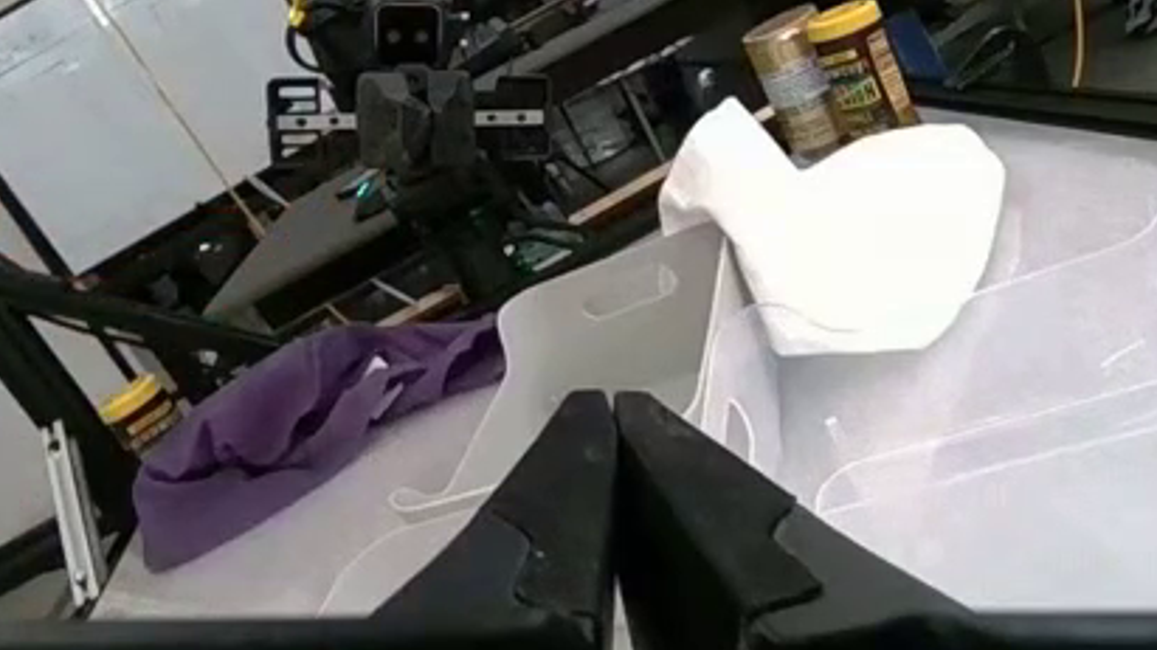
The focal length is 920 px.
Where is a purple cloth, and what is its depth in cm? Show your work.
Location: (274, 434)
Edge pixels: (140, 515), (455, 324)
Size in pixels = √((455 − 140)² + (515 − 324)²) = 368 px
Real size ≈ 26.5 cm
Distance from the camera = focal length × real size ÷ size in pixels = 920 × 26.5 ÷ 368 = 66.2 cm
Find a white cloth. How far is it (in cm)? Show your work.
Location: (862, 232)
Edge pixels: (663, 216), (987, 255)
Size in pixels = √((987 − 663)² + (255 − 216)²) = 326 px
Real size ≈ 16.6 cm
Distance from the camera = focal length × real size ÷ size in pixels = 920 × 16.6 ÷ 326 = 46.8 cm
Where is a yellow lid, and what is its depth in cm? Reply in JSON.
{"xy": [857, 15], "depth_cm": 62.6}
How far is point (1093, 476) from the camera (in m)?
0.313
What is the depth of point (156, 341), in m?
0.763
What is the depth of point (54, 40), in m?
3.239
